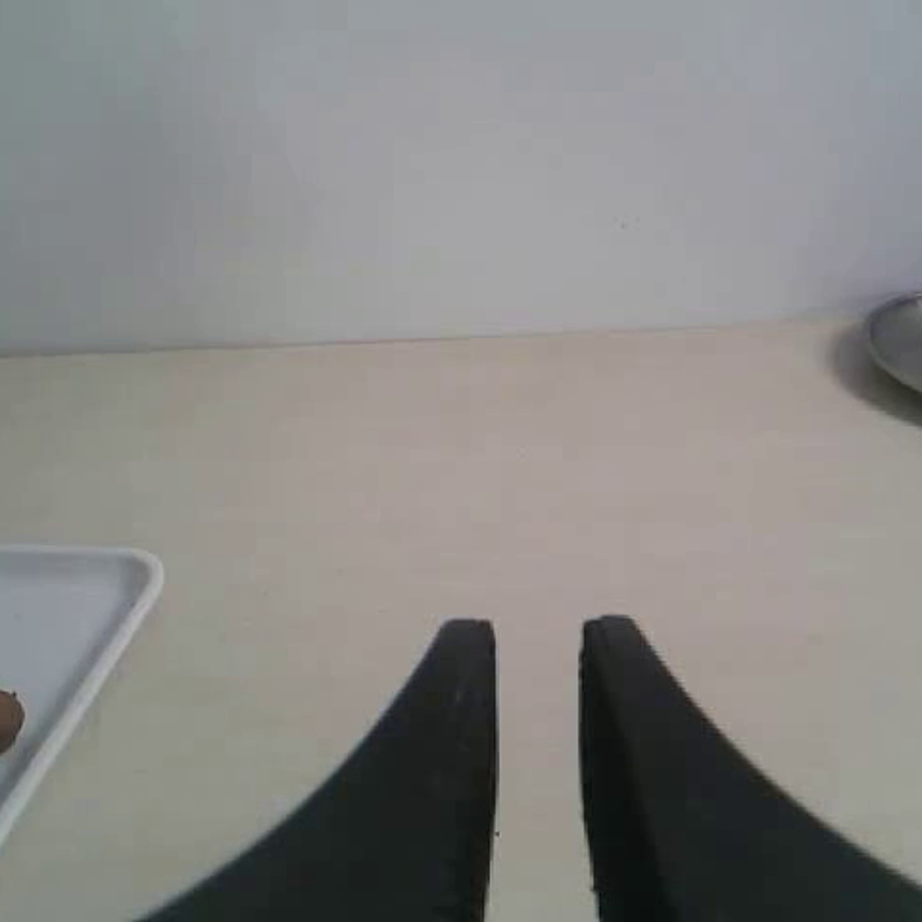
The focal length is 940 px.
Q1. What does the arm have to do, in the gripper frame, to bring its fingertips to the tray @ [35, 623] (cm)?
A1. You'd move 21.7 cm left, 15.7 cm down and 26.7 cm forward.

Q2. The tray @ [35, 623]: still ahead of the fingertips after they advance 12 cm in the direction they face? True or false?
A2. true

